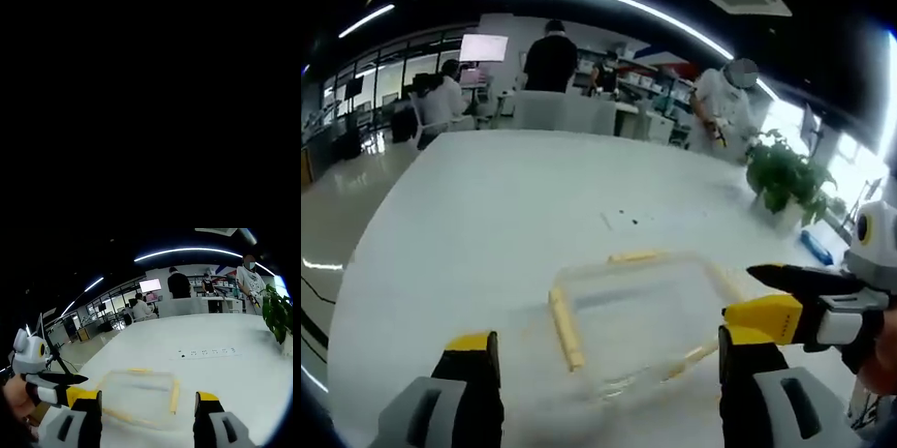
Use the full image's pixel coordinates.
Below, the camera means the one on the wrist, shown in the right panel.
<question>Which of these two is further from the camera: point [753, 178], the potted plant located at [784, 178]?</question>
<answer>point [753, 178]</answer>
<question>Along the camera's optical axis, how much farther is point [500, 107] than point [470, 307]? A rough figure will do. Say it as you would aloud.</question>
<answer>two thousand one hundred fifteen millimetres</answer>
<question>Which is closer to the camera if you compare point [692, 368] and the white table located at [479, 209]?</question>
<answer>point [692, 368]</answer>
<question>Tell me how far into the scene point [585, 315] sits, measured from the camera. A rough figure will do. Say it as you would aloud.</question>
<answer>two hundred twenty-one millimetres</answer>
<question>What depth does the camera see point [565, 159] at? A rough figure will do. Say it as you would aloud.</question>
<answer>five hundred sixty-eight millimetres</answer>
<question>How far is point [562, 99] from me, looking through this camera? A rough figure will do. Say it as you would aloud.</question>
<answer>seven hundred eighty-four millimetres</answer>
